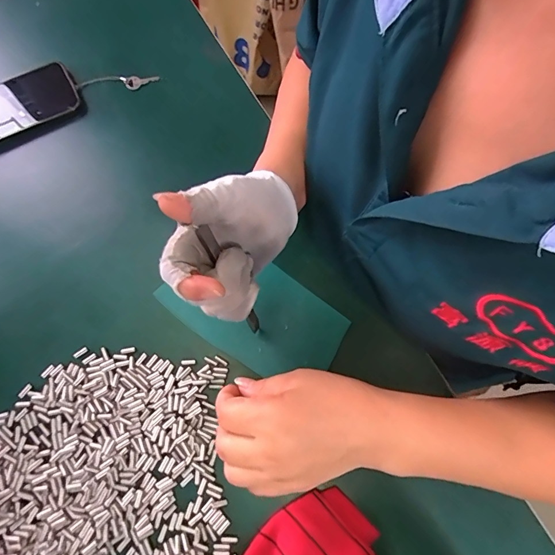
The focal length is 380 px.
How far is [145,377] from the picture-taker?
0.346 metres

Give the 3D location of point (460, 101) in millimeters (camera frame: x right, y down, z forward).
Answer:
(92, -89, 192)

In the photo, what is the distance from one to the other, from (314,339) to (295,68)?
0.281 meters

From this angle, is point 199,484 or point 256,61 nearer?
point 199,484

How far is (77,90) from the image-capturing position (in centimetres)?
43.1

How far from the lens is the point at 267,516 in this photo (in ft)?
1.050

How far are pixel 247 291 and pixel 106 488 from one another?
207mm

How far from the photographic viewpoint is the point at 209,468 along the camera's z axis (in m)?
0.327

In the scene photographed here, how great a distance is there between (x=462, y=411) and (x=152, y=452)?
25.3 cm

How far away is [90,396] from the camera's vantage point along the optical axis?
13.30 inches

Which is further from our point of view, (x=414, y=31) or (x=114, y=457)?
(x=114, y=457)

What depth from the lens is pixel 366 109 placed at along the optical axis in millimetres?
235

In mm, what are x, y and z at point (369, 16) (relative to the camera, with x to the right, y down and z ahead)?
(57, -161, 230)

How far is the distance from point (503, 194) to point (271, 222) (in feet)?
0.538

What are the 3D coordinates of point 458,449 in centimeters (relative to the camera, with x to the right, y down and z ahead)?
(12.5, 11.9, 26.9)

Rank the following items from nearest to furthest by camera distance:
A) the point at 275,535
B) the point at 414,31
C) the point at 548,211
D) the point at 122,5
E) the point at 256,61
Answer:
the point at 548,211 → the point at 414,31 → the point at 275,535 → the point at 122,5 → the point at 256,61

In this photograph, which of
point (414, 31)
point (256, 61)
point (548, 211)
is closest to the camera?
point (548, 211)

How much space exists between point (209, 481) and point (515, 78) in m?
0.347

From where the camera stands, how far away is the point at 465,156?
0.198 metres

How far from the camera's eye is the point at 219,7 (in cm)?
109.5

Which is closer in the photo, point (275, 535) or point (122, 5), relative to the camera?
point (275, 535)

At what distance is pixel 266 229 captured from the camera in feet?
0.976

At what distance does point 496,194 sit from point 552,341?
86 mm
